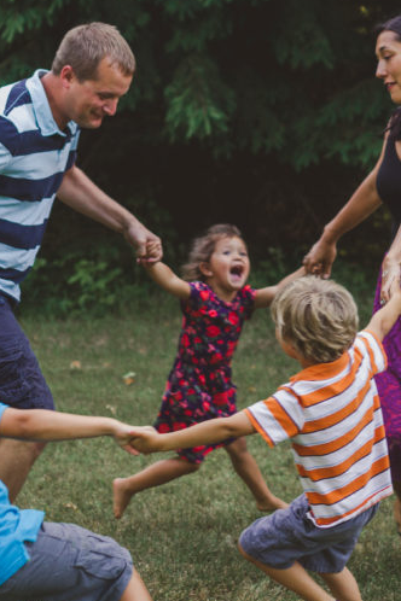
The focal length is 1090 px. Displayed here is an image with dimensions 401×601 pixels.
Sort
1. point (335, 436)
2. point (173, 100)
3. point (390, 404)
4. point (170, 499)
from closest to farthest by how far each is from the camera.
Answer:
point (335, 436) → point (390, 404) → point (170, 499) → point (173, 100)

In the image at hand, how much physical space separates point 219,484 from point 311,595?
2196mm

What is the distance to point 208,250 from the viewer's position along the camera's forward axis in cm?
467

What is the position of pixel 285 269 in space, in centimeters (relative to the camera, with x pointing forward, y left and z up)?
(1100, -86, 31)

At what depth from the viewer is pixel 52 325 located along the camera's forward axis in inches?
392

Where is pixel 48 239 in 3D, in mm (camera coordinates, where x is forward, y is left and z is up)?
(11130, 1542, 624)

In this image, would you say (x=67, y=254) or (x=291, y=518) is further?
(x=67, y=254)

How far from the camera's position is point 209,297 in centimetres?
470

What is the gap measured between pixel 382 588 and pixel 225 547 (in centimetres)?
80

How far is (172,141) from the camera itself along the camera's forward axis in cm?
986

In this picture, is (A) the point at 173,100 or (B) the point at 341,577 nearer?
(B) the point at 341,577

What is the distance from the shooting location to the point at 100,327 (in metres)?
9.84

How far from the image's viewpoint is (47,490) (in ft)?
18.4

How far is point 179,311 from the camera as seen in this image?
10.2 meters

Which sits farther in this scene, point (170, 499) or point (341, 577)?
point (170, 499)

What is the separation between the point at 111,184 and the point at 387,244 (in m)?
3.08

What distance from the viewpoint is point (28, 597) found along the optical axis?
326 cm

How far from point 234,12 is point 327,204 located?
255cm

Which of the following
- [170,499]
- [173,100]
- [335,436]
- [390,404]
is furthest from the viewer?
[173,100]

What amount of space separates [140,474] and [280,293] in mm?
1796

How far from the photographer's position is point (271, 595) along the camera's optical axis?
4.33m

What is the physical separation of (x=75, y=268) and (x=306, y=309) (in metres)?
7.60

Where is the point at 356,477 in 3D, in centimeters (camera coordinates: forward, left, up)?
(348, -49, -55)
